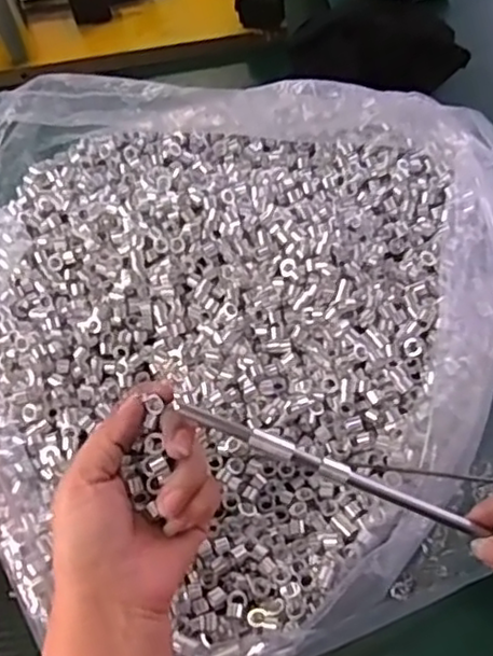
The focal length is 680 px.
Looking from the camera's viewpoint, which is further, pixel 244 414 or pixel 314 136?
pixel 314 136

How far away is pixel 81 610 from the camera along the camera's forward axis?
0.338 meters

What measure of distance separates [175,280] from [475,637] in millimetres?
319

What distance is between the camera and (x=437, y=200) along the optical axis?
0.522 metres

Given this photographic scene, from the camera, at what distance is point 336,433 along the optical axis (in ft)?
1.515

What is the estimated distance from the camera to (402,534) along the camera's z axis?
1.352 feet

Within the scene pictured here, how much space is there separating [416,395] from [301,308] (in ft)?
0.352

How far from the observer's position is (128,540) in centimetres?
35.7

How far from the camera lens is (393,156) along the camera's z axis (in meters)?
0.551

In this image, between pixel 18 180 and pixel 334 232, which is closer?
pixel 334 232

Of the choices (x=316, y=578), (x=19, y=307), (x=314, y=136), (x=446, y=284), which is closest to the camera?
(x=316, y=578)

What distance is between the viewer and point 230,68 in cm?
77.3

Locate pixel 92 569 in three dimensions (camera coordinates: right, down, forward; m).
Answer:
(-0.078, 0.122, 0.344)

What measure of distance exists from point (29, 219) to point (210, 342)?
0.182 metres

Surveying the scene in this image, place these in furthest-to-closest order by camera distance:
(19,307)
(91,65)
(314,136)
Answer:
(91,65)
(314,136)
(19,307)

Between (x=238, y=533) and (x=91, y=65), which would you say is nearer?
(x=238, y=533)

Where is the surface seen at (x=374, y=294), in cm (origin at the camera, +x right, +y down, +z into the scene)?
(9.2, -2.4, 48.7)

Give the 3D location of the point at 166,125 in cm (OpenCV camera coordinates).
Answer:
(-6.9, -17.5, 59.9)

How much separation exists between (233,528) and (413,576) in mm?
116

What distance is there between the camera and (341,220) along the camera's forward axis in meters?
0.523

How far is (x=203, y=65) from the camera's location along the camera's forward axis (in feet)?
2.557

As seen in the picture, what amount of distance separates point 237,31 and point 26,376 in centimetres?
47.5

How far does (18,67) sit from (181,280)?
390mm
